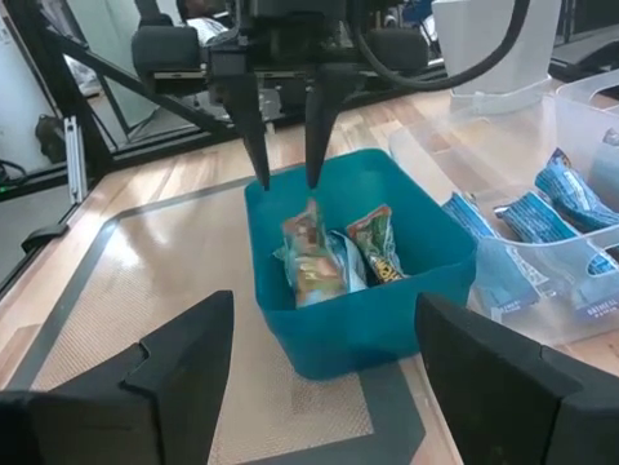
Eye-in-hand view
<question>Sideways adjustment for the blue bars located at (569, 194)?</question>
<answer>Right 19.7 cm.</answer>
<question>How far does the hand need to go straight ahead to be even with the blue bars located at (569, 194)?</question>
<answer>20.0 cm.</answer>
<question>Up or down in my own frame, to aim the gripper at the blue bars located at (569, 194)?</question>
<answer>Down.</answer>
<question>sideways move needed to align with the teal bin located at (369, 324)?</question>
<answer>Right 3.6 cm.</answer>
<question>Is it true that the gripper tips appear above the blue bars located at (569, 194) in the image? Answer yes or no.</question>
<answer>No.</answer>
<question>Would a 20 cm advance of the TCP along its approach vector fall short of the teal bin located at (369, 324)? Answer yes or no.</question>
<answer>No.</answer>
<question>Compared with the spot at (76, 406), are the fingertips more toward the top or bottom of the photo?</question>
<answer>Top.</answer>
